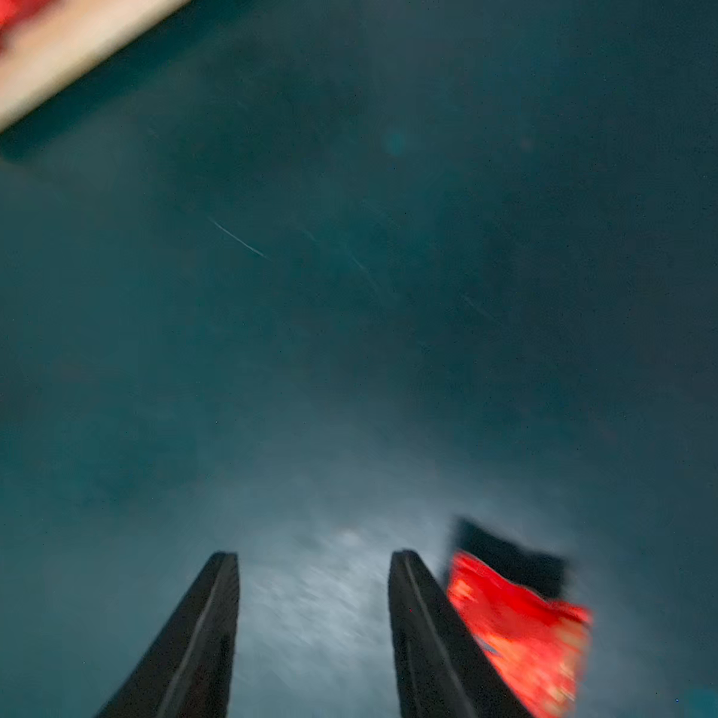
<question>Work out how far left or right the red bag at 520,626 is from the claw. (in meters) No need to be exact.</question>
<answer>0.09 m to the right.</answer>
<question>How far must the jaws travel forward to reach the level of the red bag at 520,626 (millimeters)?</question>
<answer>About 42 mm.</answer>
